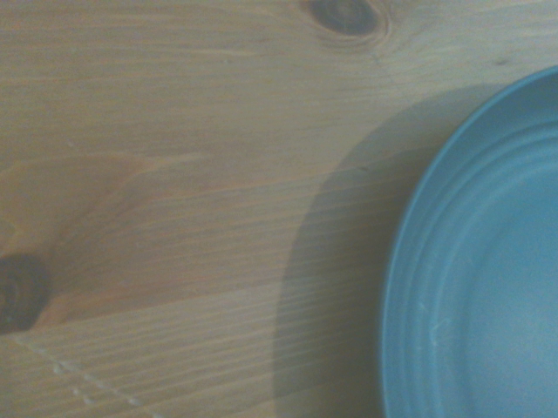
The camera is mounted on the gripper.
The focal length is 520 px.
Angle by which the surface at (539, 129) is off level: 33 degrees
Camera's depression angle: 72 degrees
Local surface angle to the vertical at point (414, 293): 73 degrees
